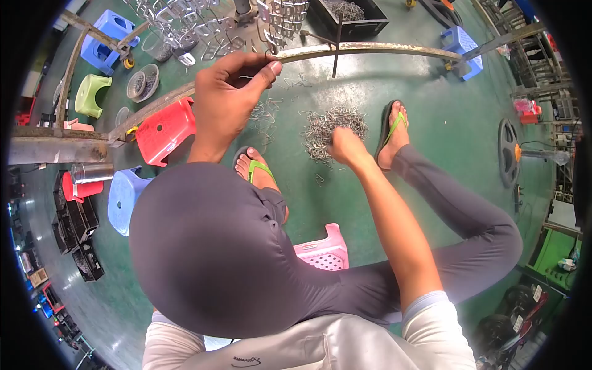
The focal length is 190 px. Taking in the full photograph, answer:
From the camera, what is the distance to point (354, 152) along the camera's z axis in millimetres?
386

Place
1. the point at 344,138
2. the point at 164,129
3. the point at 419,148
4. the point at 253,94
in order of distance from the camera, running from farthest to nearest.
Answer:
the point at 419,148 → the point at 164,129 → the point at 344,138 → the point at 253,94

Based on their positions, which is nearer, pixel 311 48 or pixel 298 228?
pixel 311 48

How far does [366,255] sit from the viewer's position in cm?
69.6

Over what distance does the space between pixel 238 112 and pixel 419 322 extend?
13.86 inches

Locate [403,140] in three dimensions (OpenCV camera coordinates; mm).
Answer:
(337, -137, 536)

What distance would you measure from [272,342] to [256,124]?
0.58 m

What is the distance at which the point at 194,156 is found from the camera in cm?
20.4

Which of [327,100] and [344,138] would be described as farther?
[327,100]

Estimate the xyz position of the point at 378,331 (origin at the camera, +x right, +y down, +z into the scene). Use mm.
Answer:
(115, 214, 193)

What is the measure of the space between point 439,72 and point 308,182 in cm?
84.6

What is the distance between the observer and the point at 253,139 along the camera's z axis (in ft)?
1.95

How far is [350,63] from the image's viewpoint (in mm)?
583

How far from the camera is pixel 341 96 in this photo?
1.964 ft

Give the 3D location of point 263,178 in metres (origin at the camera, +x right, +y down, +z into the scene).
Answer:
(-0.105, -0.015, 0.550)

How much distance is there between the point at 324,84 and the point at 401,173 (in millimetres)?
394

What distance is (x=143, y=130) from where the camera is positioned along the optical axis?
1.533 feet

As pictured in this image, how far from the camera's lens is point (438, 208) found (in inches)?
15.19

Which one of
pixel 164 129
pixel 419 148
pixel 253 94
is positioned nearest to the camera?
pixel 253 94

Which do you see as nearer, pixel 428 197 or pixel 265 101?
pixel 428 197

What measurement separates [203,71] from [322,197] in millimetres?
539

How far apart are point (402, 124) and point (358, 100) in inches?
7.06

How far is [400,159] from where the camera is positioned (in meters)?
0.53
